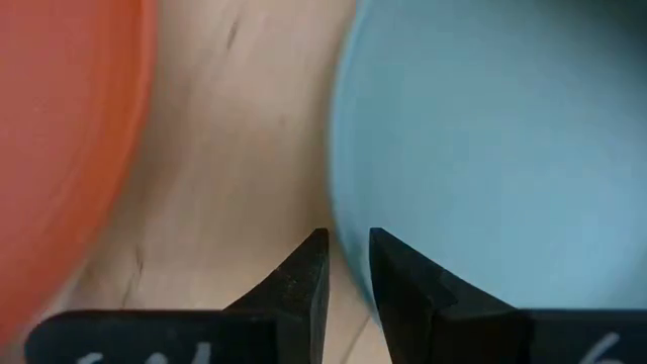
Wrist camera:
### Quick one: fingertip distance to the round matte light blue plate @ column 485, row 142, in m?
0.058 meters from the fingertips.

